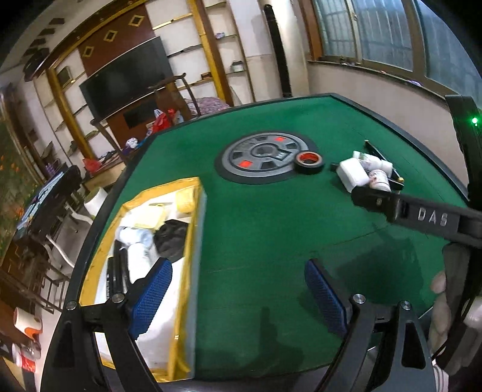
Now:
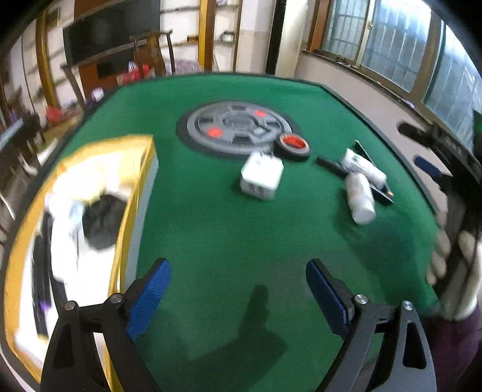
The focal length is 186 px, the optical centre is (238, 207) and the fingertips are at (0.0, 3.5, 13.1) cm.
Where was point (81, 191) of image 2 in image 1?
[147, 223]
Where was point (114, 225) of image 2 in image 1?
[180, 242]
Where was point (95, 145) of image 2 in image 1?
[152, 190]
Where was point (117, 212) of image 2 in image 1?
[181, 233]
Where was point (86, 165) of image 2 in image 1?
[147, 204]
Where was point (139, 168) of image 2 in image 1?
[193, 200]
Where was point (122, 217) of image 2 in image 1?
[185, 236]
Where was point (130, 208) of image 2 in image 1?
[192, 227]
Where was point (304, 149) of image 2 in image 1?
[318, 161]
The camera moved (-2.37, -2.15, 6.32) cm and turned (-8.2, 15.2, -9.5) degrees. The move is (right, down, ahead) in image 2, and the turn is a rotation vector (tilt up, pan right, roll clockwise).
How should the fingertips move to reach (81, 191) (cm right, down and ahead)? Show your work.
Match in image 1: (147, 223)
Lens distortion: too large to triangulate
Depth ≈ 17.0 cm
Right of the camera ≈ -19.6 cm
Down from the camera ≈ -2.1 cm
From the fingertips = (right, down, depth) - fingertips = (-19.6, -2.1, 17.0) - (0.0, 3.5, 13.1) = (-19.6, -5.6, 3.9) cm
Between the fingers? no
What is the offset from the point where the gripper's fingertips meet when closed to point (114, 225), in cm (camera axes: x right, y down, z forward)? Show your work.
Match in image 1: (180, 242)
Lens distortion: noticeable, but triangulation still works here
Without the rotation = (180, 242) rotated by (8.2, -15.2, 9.5) degrees = (117, 202)
Shift in y = 202 - 225 = -23 px
Pixels from centre = 202 - 207 = -5 px
Depth = (focal length × move down - pixels from centre × move ahead) / shift = (186 × (-2.15) - (-5) × 6.32) / (-23) = (-399.9 - (-31.6)) / (-23) = -368.3 / (-23) = 16.0 cm
Right of the camera ≈ -12.7 cm
Down from the camera ≈ 1.8 cm
From the fingertips = (right, down, depth) - fingertips = (-12.7, 1.8, 16.0) - (0.0, 3.5, 13.1) = (-12.7, -1.7, 2.9) cm
Between the fingers? no
